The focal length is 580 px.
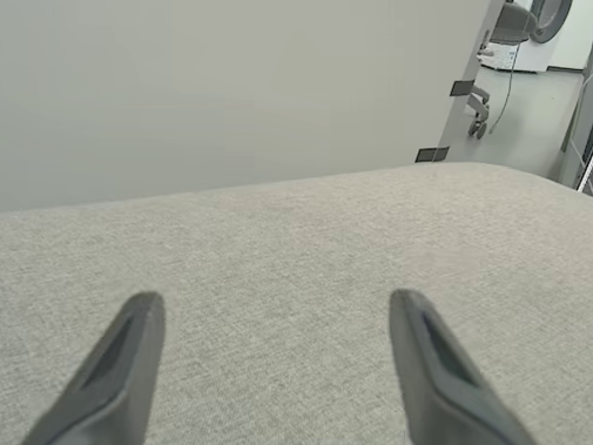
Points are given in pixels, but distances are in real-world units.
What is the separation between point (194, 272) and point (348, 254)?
89 millimetres

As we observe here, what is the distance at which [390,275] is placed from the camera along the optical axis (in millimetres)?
290

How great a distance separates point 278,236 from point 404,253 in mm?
70

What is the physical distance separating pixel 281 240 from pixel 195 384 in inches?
5.18

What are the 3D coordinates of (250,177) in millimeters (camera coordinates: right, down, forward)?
(-51, -50, 648)

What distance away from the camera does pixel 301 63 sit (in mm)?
615

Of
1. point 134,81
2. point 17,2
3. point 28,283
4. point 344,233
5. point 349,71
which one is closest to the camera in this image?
point 28,283

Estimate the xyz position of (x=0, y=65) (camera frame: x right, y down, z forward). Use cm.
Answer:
(-23.2, -12.4, 44.4)

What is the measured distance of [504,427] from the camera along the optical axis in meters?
0.075

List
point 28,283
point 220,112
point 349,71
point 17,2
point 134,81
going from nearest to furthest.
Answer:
point 28,283
point 17,2
point 134,81
point 220,112
point 349,71

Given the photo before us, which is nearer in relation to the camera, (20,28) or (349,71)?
(20,28)

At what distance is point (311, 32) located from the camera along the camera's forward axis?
0.605 m

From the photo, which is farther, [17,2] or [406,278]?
[17,2]

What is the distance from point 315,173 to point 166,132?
0.685 ft

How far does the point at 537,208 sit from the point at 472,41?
0.372 m

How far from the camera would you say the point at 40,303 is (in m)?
0.210

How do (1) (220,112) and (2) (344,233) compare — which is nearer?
(2) (344,233)

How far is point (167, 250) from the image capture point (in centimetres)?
26.9

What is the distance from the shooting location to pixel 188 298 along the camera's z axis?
9.18 inches

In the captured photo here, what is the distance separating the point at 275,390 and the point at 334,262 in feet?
0.354

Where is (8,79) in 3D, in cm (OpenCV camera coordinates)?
(-22.9, -11.5, 45.2)

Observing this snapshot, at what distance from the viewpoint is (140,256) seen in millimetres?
260

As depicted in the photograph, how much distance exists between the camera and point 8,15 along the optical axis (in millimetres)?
433
